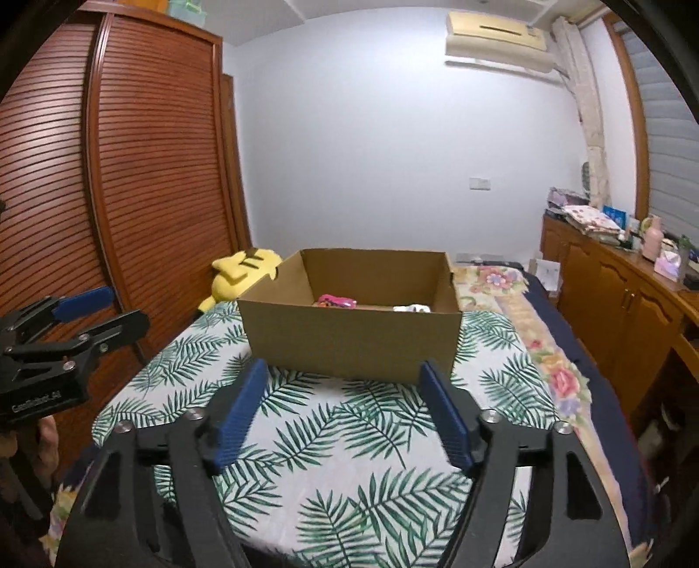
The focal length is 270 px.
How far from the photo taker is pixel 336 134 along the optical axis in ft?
6.045

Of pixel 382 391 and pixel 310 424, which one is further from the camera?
pixel 382 391

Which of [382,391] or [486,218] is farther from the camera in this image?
[486,218]

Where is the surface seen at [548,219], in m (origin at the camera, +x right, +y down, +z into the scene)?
(1.635, -0.555, 1.615)

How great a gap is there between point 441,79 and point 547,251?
5.159 feet

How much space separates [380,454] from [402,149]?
2.010 metres

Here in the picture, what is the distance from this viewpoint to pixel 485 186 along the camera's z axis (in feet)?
5.748

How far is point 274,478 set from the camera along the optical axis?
9.30 inches

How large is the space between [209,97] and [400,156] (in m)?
1.402

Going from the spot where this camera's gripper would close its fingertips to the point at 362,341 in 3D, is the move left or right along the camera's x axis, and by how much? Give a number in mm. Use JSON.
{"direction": "right", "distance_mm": 26}

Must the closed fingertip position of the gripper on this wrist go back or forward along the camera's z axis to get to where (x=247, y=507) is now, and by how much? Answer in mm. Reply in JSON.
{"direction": "forward", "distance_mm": 67}

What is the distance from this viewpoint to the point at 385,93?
1.611m

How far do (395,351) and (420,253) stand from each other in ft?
0.785

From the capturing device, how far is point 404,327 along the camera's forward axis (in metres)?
0.315

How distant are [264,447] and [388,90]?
2186mm

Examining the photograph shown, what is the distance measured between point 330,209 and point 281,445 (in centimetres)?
203.1

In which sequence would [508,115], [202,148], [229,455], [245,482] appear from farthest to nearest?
[508,115] > [202,148] > [245,482] > [229,455]

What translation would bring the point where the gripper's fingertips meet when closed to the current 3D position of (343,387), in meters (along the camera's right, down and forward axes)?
(0.001, 0.102, 0.237)

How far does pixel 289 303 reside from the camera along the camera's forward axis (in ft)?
1.684

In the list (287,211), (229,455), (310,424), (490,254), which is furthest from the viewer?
(287,211)

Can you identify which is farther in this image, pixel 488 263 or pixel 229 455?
pixel 488 263

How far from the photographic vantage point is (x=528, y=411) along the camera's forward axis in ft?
0.884

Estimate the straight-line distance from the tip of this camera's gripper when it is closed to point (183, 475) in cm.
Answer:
9.1

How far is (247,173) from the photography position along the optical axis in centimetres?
212.5

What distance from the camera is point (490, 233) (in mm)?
1904

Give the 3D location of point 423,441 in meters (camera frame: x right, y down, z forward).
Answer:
(0.095, 0.178, 0.268)

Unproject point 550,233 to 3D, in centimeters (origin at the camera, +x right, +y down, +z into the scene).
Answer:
(162.4, -44.1, 160.3)
